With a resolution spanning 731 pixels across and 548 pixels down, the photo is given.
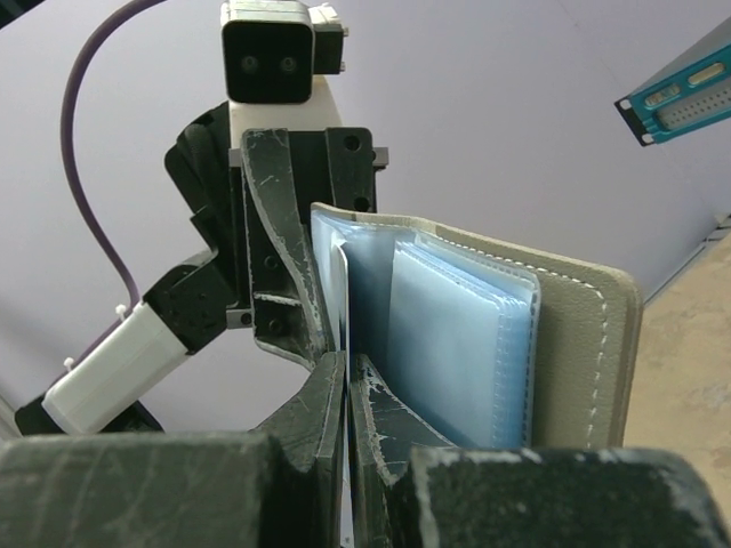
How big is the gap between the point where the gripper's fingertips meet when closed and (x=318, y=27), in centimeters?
16.7

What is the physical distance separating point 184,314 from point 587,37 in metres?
0.770

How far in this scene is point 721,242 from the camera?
743 millimetres

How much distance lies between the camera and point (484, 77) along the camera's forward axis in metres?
0.769

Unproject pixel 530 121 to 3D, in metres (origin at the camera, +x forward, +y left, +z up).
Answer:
(0.783, -0.258, 0.238)

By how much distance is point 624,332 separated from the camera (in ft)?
0.271

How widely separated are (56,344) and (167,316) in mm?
455

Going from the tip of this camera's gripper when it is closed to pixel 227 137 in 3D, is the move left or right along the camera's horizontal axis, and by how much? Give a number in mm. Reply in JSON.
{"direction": "left", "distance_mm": 79}

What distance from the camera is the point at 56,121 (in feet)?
2.220

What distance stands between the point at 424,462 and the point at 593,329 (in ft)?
0.213

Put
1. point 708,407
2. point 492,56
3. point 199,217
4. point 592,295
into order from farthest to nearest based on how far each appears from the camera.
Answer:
point 492,56
point 708,407
point 199,217
point 592,295

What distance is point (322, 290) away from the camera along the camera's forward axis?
0.602 ft

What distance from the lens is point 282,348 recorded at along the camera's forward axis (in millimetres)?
215

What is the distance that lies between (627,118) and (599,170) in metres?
0.456

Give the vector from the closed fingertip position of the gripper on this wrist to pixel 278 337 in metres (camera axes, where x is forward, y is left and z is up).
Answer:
(0.082, 0.036, -0.001)

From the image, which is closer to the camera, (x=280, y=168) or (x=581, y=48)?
(x=280, y=168)

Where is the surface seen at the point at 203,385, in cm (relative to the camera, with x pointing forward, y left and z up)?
(71.4, 23.6, -16.2)

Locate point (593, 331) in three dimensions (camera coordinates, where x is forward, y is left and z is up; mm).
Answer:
(86, -39, -10)

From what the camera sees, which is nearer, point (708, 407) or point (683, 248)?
point (708, 407)

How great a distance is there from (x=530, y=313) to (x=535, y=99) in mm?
781

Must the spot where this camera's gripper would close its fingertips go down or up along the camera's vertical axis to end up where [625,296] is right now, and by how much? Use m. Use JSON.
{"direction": "up", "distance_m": 0.025}

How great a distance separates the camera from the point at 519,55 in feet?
2.549

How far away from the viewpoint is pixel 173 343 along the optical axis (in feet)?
1.190

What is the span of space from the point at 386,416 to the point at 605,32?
33.62 inches

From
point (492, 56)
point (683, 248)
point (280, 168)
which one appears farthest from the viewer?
point (683, 248)

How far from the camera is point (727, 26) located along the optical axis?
0.330 meters

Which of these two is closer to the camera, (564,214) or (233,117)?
(233,117)
